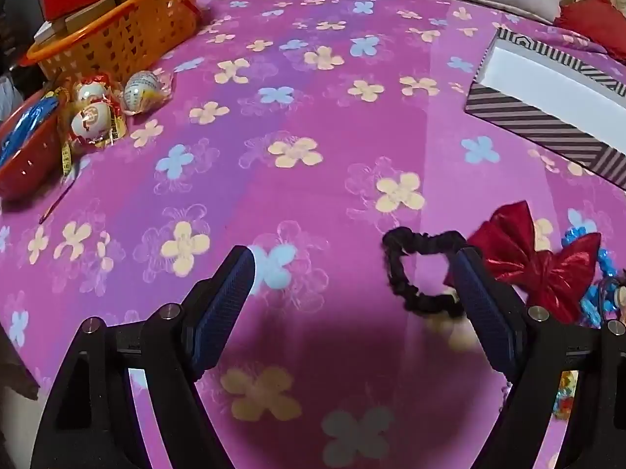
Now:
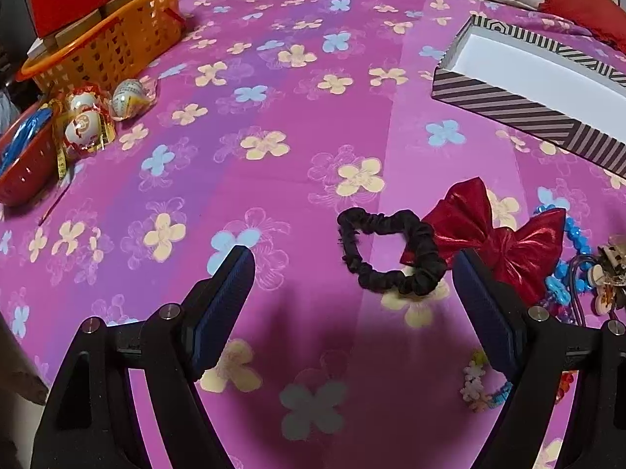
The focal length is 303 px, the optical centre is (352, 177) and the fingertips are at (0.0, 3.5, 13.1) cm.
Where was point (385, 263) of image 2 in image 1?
[430, 284]
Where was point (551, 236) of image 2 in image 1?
[585, 259]
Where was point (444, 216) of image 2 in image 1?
[489, 238]
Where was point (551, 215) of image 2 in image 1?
[587, 240]
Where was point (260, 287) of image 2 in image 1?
[297, 308]
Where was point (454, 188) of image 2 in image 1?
[500, 210]
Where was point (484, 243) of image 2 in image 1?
[527, 267]
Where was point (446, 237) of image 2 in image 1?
[492, 260]
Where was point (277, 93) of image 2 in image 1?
[305, 97]
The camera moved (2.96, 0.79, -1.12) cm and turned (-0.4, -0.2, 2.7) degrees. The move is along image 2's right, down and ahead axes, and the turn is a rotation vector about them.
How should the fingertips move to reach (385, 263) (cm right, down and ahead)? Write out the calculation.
In image 1: (430, 284)
Lens distortion: too large to triangulate
Depth by eye ≈ 18.3 cm
Right of the camera ≈ 2.1 cm
Down from the camera ≈ 5.4 cm
From the fingertips = (right, down, depth) - fingertips = (2.1, 5.4, 18.3) - (0.0, 3.5, 13.1) = (2.1, 1.9, 5.2) cm
Is that point where the fingertips would close? no
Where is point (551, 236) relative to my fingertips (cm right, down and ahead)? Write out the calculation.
In image 1: (585, 259)
Lens distortion: too large to triangulate
Depth by eye ≈ 15.8 cm
Right of the camera ≈ 12.5 cm
Down from the camera ≈ 3.7 cm
From the fingertips = (right, down, depth) - fingertips = (12.5, 3.7, 15.8) - (0.0, 3.5, 13.1) = (12.5, 0.2, 2.7) cm
Is that point where the fingertips would close? no
